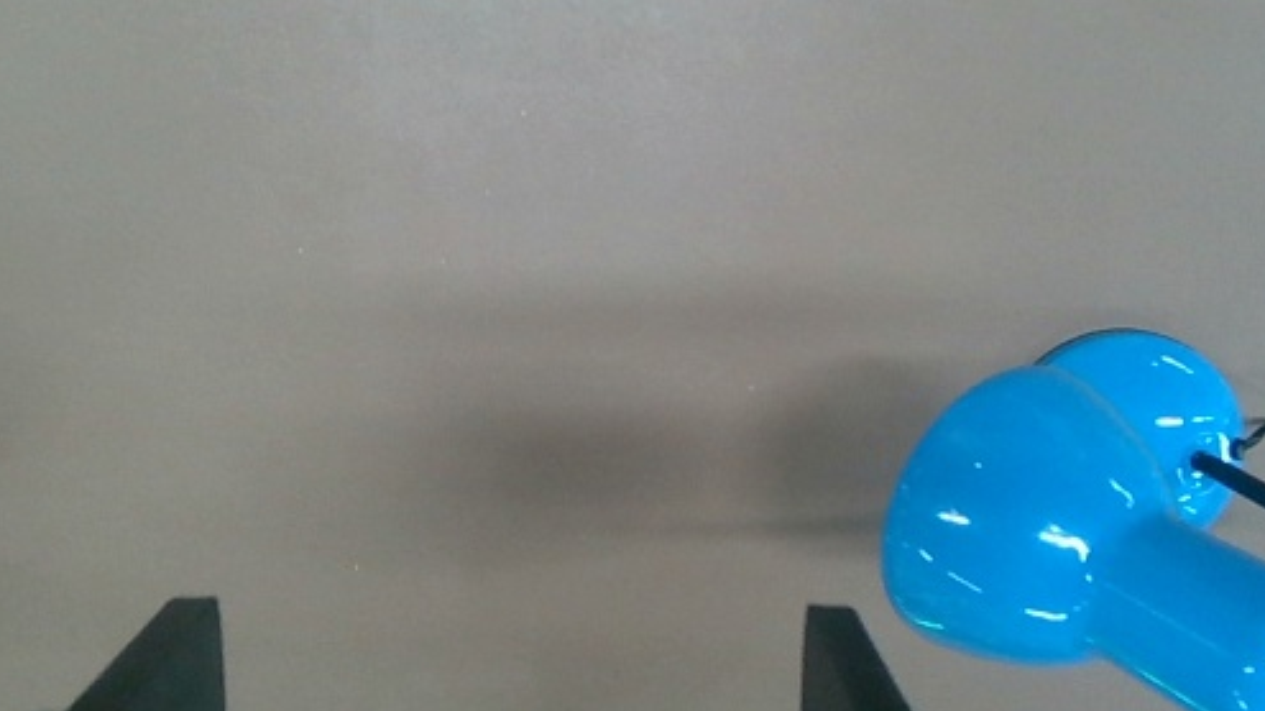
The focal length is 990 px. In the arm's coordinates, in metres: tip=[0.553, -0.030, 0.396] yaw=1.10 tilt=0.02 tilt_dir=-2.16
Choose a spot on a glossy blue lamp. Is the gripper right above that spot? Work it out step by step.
Glossy blue lamp: pixel (1051, 512)
Spot straight below the gripper: (580, 292)
Error right in the picture ≈ 0.164 m
Error up in the picture ≈ -0.044 m
Picture right, in the arm's axes = (cos(yaw), sin(yaw)) = (cos(1.10), sin(1.10)) = (0.454, 0.891)
Picture up, in the arm's axes = (-sin(yaw), cos(yaw)) = (-0.891, 0.454)
Move = error right * picture right + error up * picture up = 0.164 * (0.454, 0.891) + (-0.044) * (-0.891, 0.454) = (0.114, 0.126) m
Target = tip + move = (0.553, -0.030) + (0.114, 0.126) = (0.667, 0.096) m
Length of the move = sqrt(0.114^2 + 0.126^2) = 0.170 m
Lined up (within 0.02 m)? 0.170 >= 0.02, so no
